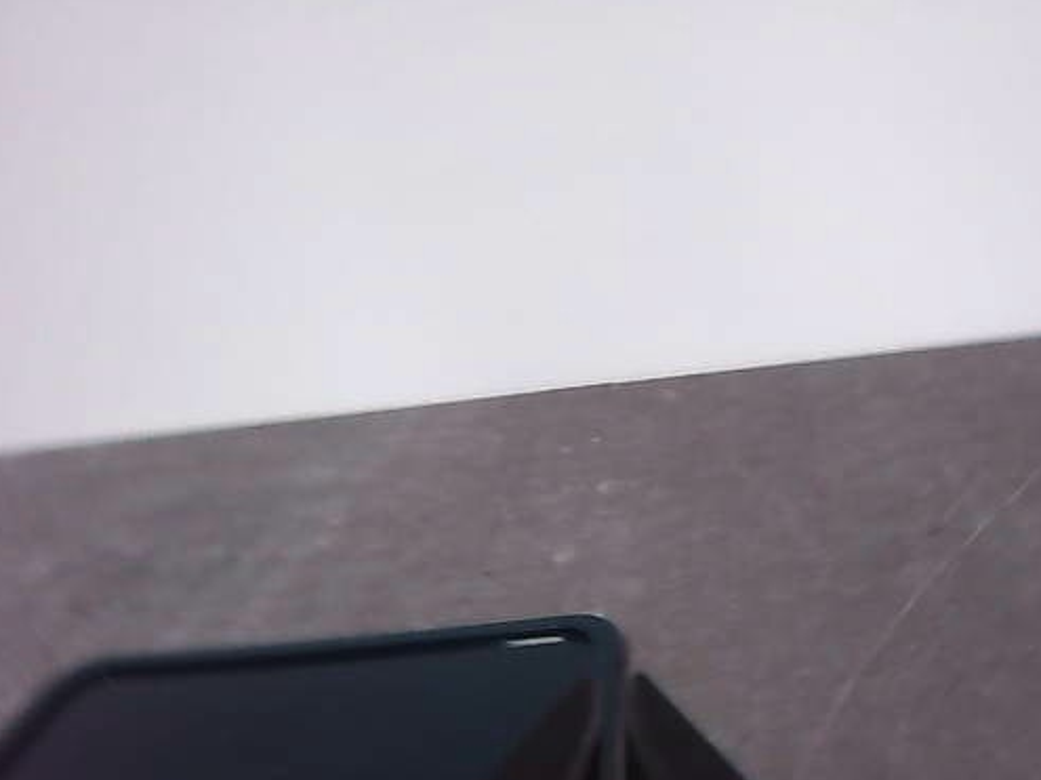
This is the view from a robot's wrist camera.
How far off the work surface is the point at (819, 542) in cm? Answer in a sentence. It's 0.0 cm up.
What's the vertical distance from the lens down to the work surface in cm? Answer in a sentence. It's 23.6 cm up.
